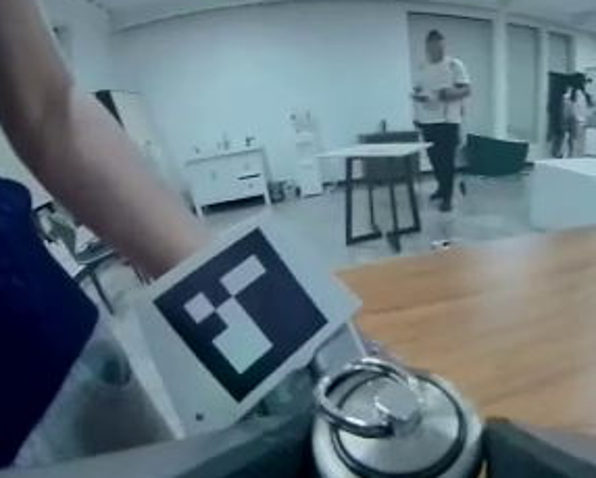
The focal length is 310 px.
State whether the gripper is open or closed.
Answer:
The gripper looks open, with its dark fingers apart on either side of a metal object.
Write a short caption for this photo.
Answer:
Gripper at a metal-ringed object in a bright room
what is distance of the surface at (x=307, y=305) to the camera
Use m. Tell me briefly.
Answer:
Around 0.13 meters.
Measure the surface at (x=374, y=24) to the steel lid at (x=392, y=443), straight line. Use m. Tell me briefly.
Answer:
Somewhere around 4.73 meters.
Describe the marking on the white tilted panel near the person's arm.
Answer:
A black square marker with white blocks
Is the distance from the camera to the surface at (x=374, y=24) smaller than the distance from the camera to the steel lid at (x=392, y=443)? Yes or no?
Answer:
no
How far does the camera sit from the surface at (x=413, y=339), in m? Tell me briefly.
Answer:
That's 0.29 meters.
